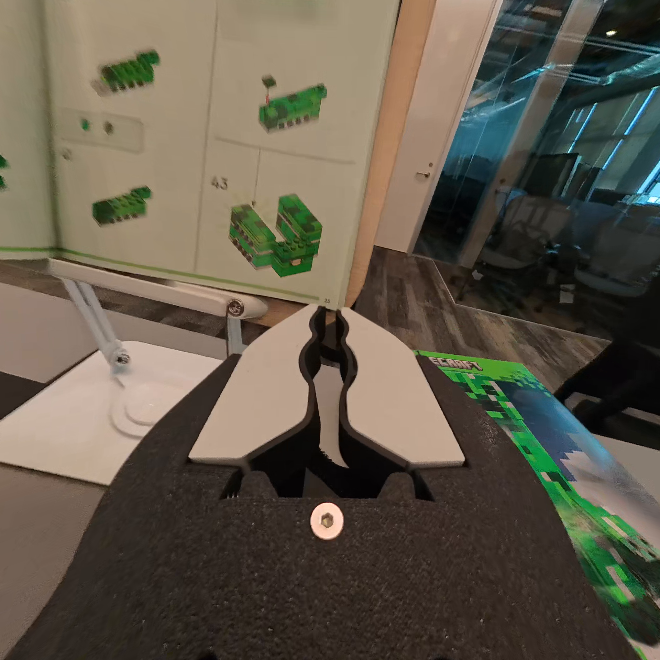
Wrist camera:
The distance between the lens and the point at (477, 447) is 6.6 cm.
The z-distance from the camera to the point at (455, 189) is 325.1 cm.
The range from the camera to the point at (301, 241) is 17.4 cm.
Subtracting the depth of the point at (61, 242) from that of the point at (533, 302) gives 261.7 cm.
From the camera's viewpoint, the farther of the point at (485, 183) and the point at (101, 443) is the point at (485, 183).
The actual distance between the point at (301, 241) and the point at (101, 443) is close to 25.7 cm.
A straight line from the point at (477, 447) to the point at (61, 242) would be 24.8 cm long.
